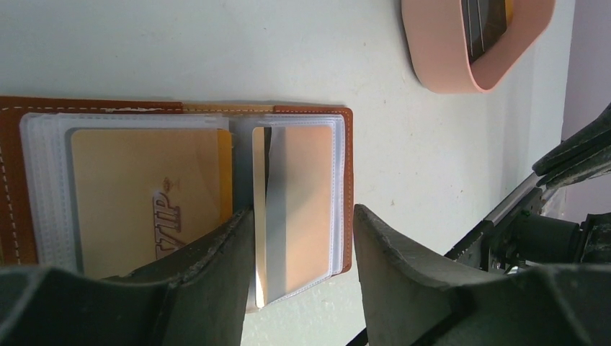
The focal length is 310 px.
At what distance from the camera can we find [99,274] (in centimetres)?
10.3

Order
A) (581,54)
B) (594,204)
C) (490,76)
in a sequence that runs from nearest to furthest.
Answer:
(490,76) → (581,54) → (594,204)

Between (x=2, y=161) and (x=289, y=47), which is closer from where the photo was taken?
(x=2, y=161)

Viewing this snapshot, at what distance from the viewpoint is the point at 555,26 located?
43.0 centimetres

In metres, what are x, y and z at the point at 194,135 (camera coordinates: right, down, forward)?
(-0.042, -0.015, 0.117)

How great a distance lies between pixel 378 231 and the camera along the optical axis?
4.16 inches

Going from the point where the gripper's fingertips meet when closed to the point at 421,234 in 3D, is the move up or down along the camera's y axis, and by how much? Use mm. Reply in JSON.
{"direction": "down", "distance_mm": 35}

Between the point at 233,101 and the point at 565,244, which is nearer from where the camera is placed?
the point at 233,101

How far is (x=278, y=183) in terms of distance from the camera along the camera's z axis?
147mm

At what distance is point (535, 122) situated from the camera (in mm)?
440

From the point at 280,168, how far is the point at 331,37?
8.2 centimetres

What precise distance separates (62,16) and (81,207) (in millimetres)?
62

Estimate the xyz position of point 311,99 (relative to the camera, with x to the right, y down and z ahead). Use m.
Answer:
(0.002, -0.041, 0.170)

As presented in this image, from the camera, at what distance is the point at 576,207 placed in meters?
0.625

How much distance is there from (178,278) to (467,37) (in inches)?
10.88

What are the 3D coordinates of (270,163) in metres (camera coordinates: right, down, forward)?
(-0.017, -0.005, 0.142)

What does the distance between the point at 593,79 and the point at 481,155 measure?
0.408 metres

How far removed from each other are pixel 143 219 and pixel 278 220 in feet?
0.200

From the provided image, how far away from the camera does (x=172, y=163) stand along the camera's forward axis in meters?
0.112

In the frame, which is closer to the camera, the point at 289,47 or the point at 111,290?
the point at 111,290

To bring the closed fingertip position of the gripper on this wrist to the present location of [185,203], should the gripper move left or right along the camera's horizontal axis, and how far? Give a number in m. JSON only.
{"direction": "left", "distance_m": 0.045}

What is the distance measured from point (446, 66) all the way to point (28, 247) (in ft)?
0.743

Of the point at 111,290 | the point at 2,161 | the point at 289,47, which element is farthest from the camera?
the point at 289,47

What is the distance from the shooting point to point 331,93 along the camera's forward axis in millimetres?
179

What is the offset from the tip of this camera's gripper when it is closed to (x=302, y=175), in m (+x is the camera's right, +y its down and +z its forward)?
(-0.001, -0.017, 0.008)

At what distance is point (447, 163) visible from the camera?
0.283 metres

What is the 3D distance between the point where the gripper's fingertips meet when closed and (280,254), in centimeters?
2.5
